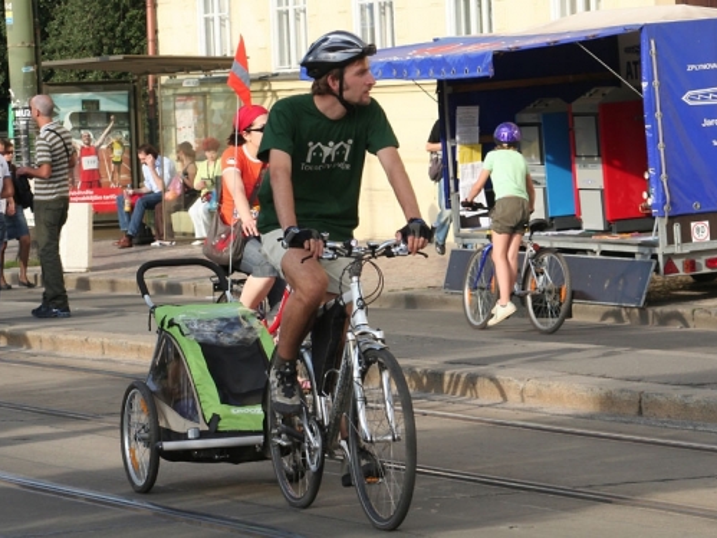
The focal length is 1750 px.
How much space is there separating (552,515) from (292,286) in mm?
1364

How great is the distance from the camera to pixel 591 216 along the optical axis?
17110 mm

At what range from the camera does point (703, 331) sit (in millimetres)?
14368

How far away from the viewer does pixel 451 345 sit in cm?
1229

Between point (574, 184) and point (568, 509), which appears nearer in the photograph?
point (568, 509)

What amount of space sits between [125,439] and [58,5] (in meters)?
36.9

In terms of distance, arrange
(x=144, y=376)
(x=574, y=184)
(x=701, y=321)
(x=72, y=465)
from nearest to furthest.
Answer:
(x=72, y=465), (x=144, y=376), (x=701, y=321), (x=574, y=184)

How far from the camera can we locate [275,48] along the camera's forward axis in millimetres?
27437

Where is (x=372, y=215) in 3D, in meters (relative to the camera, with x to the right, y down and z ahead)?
(0.21, -0.79, 25.53)

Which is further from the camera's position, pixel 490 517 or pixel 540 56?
pixel 540 56

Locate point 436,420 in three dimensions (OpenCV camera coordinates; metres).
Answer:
(0.43, 0.84, 9.71)

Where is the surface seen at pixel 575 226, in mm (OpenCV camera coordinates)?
(2207, -431, 17767)

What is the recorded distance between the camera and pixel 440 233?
830 inches

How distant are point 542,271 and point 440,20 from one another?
412 inches

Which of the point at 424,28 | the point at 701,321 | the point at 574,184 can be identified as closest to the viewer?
the point at 701,321

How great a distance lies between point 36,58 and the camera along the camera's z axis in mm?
22045

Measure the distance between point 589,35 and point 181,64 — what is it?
11766 mm

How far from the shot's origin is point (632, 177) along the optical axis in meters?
17.2

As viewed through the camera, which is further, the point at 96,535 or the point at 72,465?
the point at 72,465

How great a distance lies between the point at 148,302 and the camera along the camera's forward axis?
26.3ft

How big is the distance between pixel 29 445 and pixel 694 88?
7.76 meters

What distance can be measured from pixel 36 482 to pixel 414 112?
666 inches

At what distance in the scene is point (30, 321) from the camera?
15436mm
